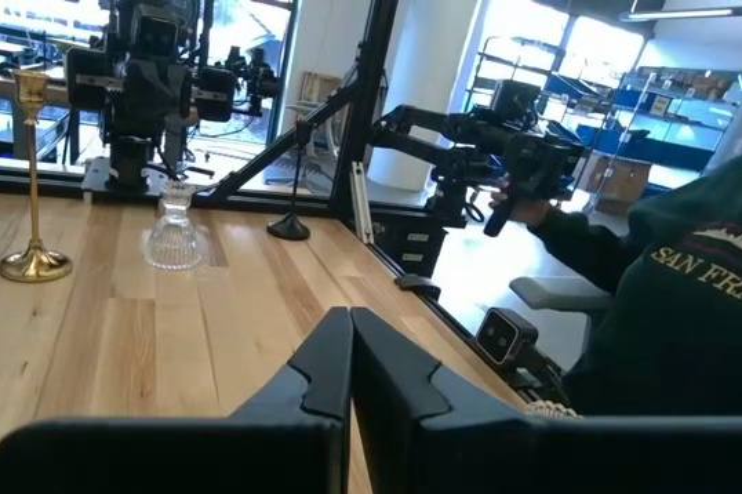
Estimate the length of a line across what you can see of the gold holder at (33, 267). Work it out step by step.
True span ≈ 20.2 cm
Edges: (35, 72), (35, 282)
Span in pixels = 282 − 72 = 210 px
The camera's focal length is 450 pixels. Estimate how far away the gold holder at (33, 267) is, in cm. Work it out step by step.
Distance from the camera = focal length × true span ÷ span in pixels = 450 × 20.2 ÷ 210 = 43.3 cm
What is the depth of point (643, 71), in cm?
417.7
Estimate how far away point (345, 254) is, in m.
0.675
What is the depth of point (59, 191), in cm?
67.3
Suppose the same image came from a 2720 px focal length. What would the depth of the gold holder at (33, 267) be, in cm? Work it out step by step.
Distance from the camera = focal length × true span ÷ span in pixels = 2720 × 20.2 ÷ 210 = 261.6 cm
